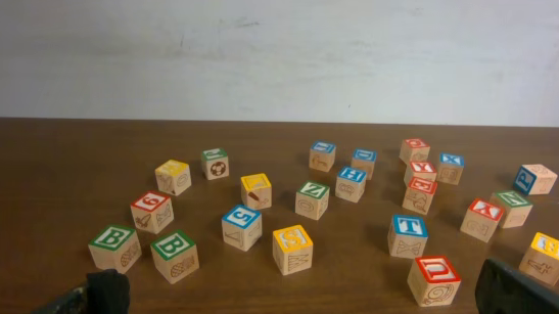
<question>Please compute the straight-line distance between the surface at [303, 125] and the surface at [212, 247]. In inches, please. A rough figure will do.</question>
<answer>13 in</answer>
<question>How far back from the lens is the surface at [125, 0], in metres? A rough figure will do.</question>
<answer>0.53 m</answer>
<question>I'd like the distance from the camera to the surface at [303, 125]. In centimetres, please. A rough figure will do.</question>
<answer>62 cm</answer>
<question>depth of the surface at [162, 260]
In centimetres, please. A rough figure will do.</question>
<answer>29 cm</answer>
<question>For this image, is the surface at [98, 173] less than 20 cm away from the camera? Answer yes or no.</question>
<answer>no</answer>
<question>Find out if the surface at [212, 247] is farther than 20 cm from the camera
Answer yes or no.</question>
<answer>yes</answer>
